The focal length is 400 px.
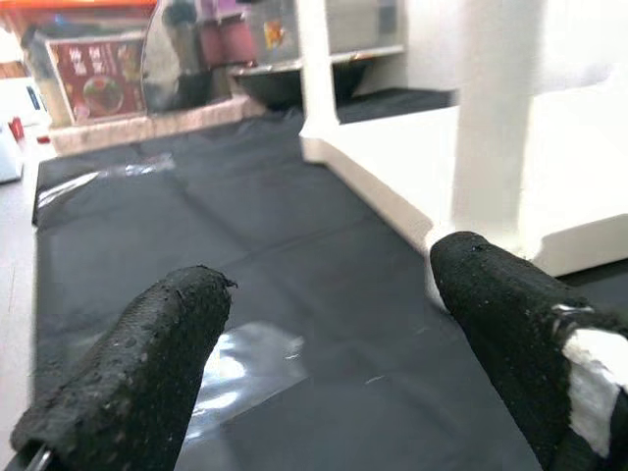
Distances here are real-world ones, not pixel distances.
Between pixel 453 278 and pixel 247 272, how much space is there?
0.213 metres

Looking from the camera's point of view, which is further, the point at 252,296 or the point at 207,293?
the point at 252,296

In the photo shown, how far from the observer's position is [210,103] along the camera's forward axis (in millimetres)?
1129

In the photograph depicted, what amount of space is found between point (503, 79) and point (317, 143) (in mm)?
335

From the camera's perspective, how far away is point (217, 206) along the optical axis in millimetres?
401

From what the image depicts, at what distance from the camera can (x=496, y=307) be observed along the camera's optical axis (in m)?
0.075

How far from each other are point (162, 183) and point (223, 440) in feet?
1.239

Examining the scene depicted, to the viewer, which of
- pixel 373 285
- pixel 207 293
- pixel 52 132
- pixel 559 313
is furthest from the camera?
pixel 52 132

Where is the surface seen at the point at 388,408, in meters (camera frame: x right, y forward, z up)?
(0.029, 0.172, -0.075)

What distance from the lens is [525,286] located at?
7.1 cm

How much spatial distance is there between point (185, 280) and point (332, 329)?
0.147 meters

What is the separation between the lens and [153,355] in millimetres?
65

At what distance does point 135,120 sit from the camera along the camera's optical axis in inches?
40.07

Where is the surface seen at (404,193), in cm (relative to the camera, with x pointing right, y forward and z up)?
(6.5, 31.4, 3.2)

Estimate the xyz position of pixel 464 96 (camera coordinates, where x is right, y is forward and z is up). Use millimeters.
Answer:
(64, 179, 62)

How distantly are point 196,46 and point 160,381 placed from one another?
3.928 ft

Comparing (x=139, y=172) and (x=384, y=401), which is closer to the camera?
(x=384, y=401)

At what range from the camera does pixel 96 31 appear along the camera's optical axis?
0.935 metres

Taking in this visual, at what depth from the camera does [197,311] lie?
0.271 feet

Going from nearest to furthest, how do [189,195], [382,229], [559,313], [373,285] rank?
[559,313] < [373,285] < [382,229] < [189,195]

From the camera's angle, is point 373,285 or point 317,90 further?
point 317,90

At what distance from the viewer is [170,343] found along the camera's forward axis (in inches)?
2.76
